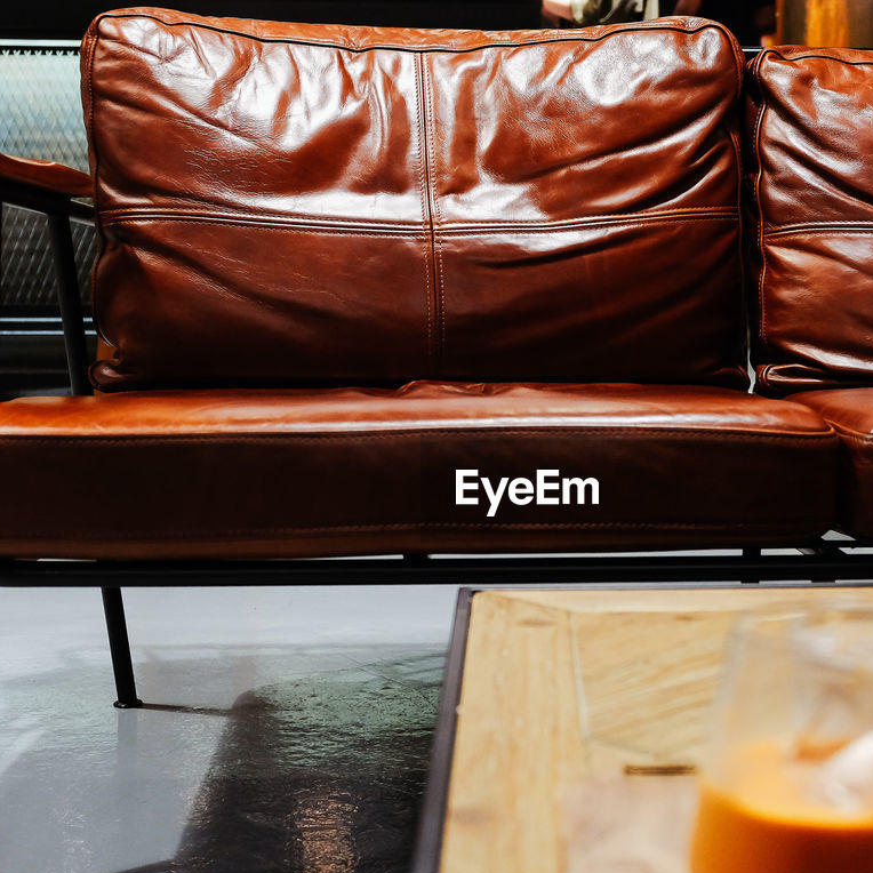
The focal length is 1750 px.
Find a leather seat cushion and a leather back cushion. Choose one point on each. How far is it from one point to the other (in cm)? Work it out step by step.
Leather seat cushion: at (383, 470), depth ≈ 126.5 cm
Leather back cushion: at (416, 202), depth ≈ 164.9 cm
Offset in the image plane ≈ 25.7 cm
Depth offset = 164.9 − 126.5 = 38.4 cm
Straight-line distance = √(offset in the image plane² + depth offset²) = √(25.7² + 38.4²) = 46.2 cm
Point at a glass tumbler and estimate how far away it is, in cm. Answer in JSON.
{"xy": [834, 783], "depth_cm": 60.1}
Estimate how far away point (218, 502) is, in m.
1.252
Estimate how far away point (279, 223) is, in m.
1.609
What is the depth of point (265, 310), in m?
1.585
